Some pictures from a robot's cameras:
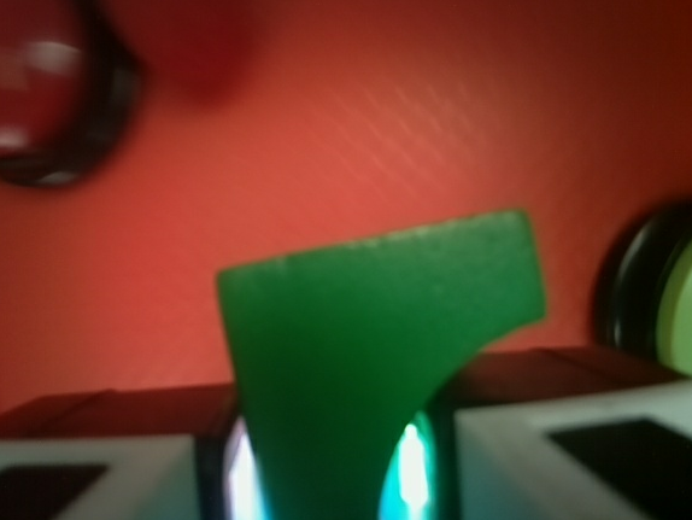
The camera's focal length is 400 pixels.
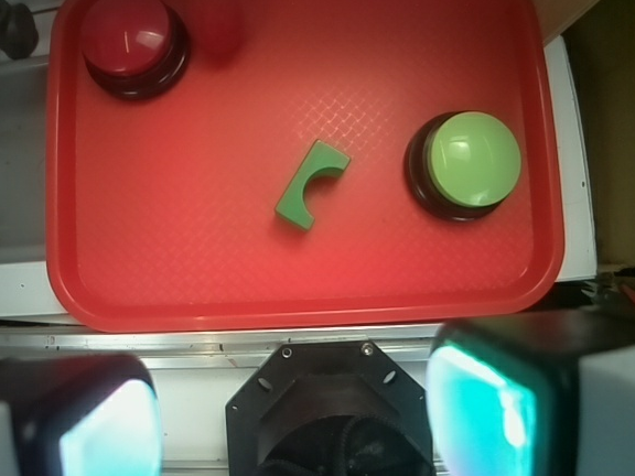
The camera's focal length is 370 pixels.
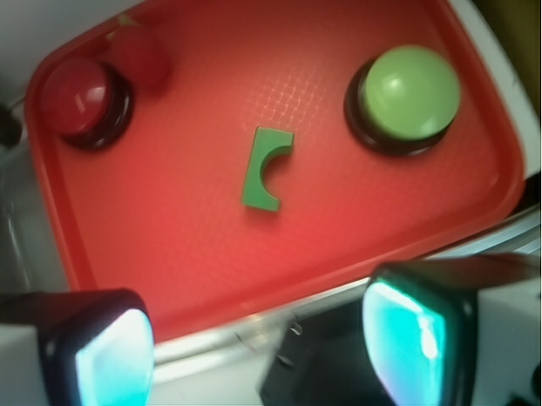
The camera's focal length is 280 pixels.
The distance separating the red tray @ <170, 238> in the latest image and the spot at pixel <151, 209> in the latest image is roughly 0.03m.
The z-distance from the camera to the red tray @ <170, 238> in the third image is 0.24m.
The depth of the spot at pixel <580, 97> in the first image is 0.14m.
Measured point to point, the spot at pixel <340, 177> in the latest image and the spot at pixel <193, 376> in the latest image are 0.21m apart.
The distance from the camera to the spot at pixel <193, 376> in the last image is 0.23m.
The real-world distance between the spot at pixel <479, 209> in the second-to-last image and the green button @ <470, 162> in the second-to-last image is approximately 0.04m.
